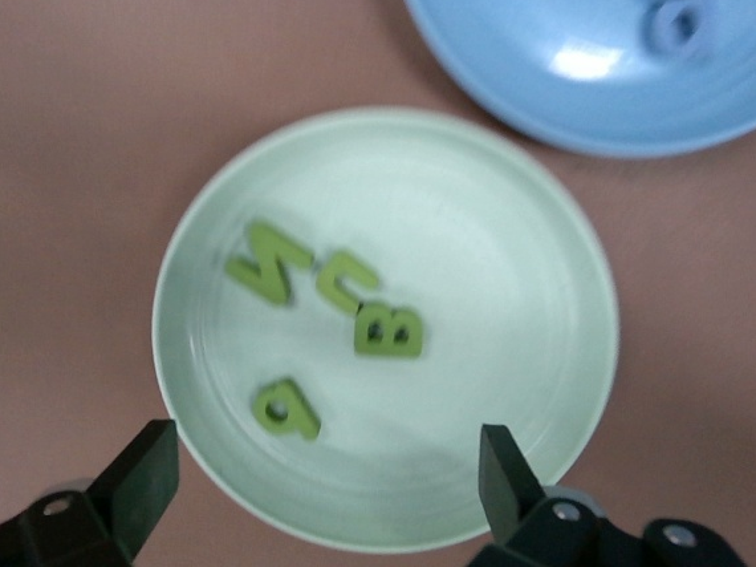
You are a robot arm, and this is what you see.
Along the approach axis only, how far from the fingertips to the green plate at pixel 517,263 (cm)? Estimated 6.6 centimeters.
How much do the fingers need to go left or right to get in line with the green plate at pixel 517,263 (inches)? That's 3.1 inches to the right.
